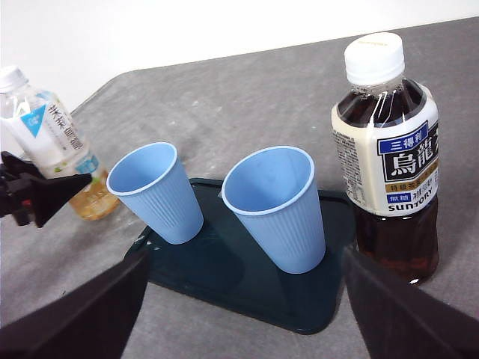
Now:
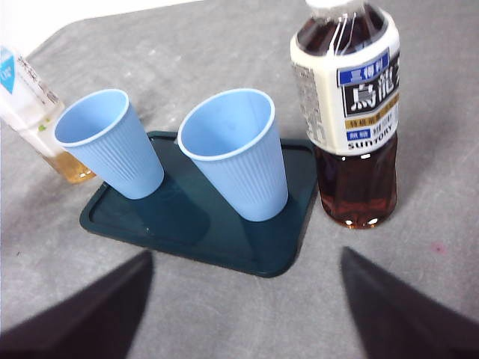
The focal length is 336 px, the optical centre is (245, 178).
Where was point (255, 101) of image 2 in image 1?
[295, 159]
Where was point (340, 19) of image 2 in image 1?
[380, 96]
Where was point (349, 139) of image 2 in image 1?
[389, 201]
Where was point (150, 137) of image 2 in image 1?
[192, 183]
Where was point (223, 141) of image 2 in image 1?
[264, 195]
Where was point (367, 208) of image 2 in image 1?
[409, 267]
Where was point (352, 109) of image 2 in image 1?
[393, 175]
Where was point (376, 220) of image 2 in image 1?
[417, 280]
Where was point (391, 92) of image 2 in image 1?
[431, 159]
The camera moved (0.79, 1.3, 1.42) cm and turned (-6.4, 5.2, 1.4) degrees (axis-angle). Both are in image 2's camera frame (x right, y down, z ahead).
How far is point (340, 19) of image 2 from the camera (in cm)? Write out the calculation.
Same point in image 1: (380, 96)
Lens distortion: small
Without the rotation = (380, 96) rotated by (6.4, -5.2, -1.4) degrees = (347, 55)
Shift in y = 55 - 19 = 36 px
Pixels from centre = 55 - 178 = -123 px
Depth = (focal length · move down - pixels from centre · move ahead) / shift = (336 · 1.3 - (-123) · 1.42) / 36 = (436.8 - (-174.66)) / 36 = 611.46 / 36 = 17.0 cm
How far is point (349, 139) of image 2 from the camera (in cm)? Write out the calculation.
Same point in image 1: (389, 201)
Lens distortion: small
Without the rotation = (389, 201) rotated by (6.4, -5.2, -1.4) degrees = (354, 160)
Shift in y = 160 - 139 = 21 px
Pixels from centre = 160 - 178 = -18 px
Depth = (focal length · move down - pixels from centre · move ahead) / shift = (336 · 1.3 - (-18) · 1.42) / 21 = (436.8 - (-25.56)) / 21 = 462.36 / 21 = 22.0 cm
